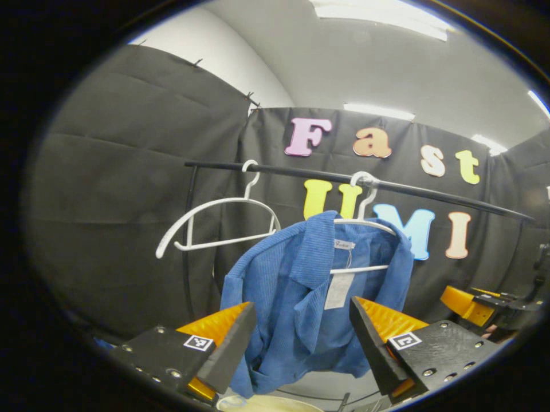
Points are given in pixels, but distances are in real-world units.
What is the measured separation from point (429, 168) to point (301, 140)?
32.17 inches

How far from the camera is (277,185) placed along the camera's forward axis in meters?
1.09

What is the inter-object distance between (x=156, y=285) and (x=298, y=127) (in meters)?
1.40

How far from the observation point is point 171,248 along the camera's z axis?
0.86 metres

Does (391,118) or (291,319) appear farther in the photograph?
(391,118)

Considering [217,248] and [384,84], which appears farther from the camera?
[384,84]

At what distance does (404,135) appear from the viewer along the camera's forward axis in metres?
0.85

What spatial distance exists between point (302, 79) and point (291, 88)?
0.33 metres

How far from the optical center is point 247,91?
1286 millimetres

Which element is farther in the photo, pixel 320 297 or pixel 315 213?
pixel 315 213

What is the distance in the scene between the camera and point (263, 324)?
0.24 m

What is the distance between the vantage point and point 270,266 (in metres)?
0.24

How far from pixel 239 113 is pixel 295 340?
4.810 feet

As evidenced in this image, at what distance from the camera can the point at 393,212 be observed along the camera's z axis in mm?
809

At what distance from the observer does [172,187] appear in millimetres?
868

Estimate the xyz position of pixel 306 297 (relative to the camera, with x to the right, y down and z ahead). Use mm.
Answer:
(40, 149, 227)

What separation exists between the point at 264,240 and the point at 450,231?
1.00 meters

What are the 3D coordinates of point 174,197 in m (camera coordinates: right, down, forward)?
(-0.546, -0.055, 0.880)

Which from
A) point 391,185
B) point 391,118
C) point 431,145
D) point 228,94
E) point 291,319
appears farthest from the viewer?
point 228,94

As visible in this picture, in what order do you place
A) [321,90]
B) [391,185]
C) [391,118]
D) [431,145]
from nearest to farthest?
1. [391,185]
2. [431,145]
3. [391,118]
4. [321,90]

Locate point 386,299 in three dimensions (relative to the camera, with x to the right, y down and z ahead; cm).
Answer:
(22.2, 22.4, 27.9)

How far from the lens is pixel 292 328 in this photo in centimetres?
23.3

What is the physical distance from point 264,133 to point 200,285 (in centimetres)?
121.1
